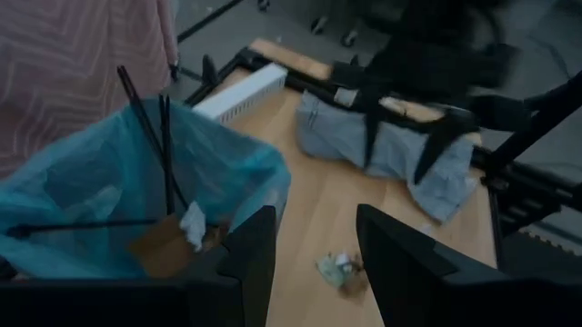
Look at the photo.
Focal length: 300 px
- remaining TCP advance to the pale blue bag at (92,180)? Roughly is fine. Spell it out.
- One hundred seventy millimetres
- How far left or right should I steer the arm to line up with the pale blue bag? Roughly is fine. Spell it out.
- Left: two hundred ten millimetres
